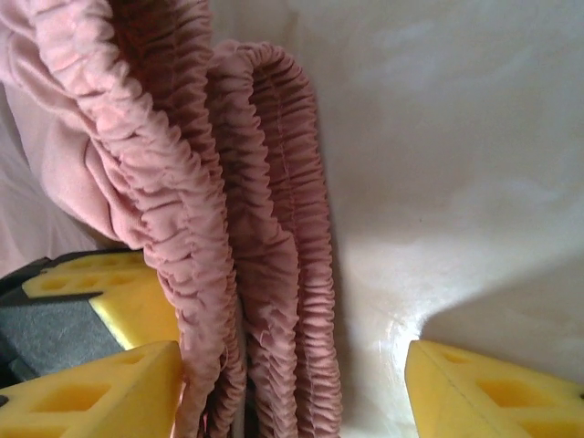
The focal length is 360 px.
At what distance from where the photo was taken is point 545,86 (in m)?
0.063

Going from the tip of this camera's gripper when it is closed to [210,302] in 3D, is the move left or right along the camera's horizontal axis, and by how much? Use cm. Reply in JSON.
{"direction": "left", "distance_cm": 2.1}

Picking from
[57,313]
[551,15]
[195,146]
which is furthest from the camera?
[57,313]

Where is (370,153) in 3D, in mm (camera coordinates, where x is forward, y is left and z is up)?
(89, -19, 17)

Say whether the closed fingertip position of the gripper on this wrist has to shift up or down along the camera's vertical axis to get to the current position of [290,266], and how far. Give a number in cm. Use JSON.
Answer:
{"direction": "up", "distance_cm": 2.3}

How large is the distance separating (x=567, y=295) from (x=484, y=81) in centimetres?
4.4

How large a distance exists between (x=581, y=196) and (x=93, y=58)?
0.094 meters

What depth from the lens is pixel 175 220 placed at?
0.083m

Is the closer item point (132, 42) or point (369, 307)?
point (132, 42)

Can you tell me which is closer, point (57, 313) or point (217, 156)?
point (217, 156)

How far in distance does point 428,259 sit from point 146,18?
83mm

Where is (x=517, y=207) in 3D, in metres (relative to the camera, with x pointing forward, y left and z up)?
(0.071, -0.045, 0.003)

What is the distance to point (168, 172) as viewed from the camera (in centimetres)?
7.9

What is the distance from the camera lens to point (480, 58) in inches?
2.69

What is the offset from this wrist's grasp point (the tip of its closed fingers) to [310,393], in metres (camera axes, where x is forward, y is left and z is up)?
(0.019, -0.005, -0.018)

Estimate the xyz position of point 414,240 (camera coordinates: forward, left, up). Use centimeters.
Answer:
(8.7, -3.0, -0.4)

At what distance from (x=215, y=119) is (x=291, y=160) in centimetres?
2.3

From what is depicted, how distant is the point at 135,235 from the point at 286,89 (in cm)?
5.3

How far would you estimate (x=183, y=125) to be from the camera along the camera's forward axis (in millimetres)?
81

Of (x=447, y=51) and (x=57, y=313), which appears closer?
(x=447, y=51)

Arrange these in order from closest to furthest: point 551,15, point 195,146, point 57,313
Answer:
point 551,15 → point 195,146 → point 57,313

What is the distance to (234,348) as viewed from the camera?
0.097 meters

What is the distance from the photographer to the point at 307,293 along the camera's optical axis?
10.5cm

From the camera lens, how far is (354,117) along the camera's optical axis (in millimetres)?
89

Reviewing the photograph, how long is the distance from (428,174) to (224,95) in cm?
5.2

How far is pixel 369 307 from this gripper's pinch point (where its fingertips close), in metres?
0.025

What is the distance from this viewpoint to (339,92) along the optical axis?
0.090 metres
